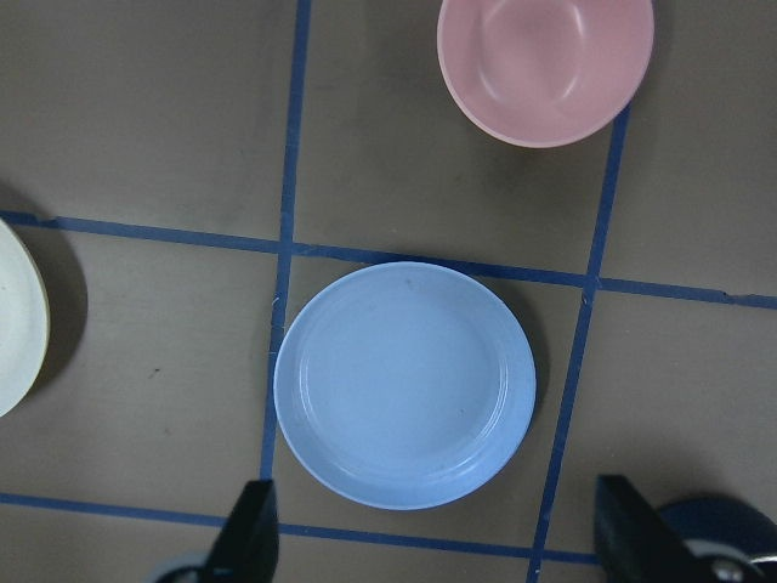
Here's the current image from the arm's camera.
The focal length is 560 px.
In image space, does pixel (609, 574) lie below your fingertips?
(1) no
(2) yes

(2) yes

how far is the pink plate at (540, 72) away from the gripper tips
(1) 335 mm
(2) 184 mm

(1) 335 mm

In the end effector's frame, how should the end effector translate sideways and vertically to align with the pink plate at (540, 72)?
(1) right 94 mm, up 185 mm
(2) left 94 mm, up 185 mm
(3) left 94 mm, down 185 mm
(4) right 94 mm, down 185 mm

(1) right 94 mm, up 185 mm

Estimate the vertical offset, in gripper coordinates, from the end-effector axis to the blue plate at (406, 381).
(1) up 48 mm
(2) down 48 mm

(2) down 48 mm

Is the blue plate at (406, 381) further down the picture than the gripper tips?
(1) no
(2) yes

(1) no

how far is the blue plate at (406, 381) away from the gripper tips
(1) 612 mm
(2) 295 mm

(2) 295 mm

